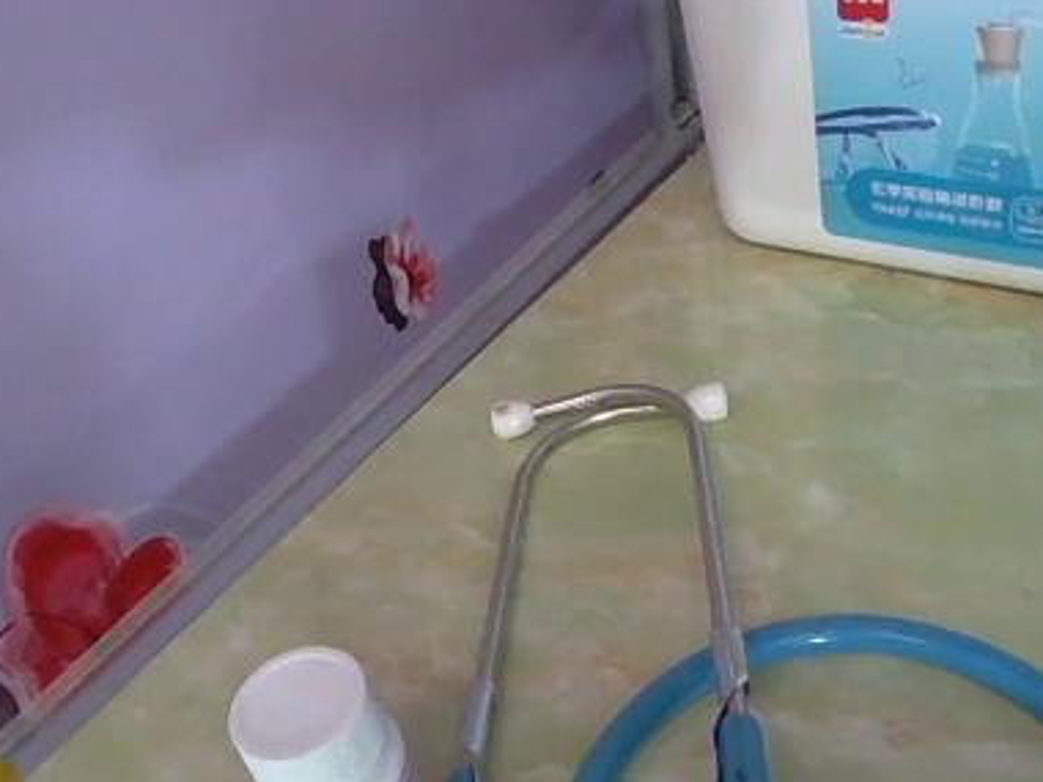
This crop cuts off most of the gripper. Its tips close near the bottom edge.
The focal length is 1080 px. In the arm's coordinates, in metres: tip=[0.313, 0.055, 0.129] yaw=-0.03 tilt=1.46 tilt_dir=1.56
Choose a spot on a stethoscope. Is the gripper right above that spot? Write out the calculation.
Stethoscope: at (734, 673)
Spot straight below the gripper: below the picture
Error right in the picture ≈ 0.020 m
Error up in the picture ≈ 0.087 m
Picture right, in the arm's axes = (cos(yaw), sin(yaw)) = (cos(-0.03), sin(-0.03)) = (1.000, -0.030)
Picture up, in the arm's axes = (-sin(yaw), cos(yaw)) = (0.030, 1.000)
Move = error right × picture right + error up × picture up = 0.020 × (1.000, -0.030) + 0.087 × (0.030, 1.000) = (0.023, 0.086) m
New position = tip + move = (0.313, 0.055) + (0.023, 0.086) = (0.336, 0.141) m
Distance to move = √(0.023² + 0.086²) = 0.089 m
Lined up (within 0.02 m)? 0.089 ≥ 0.02, so no
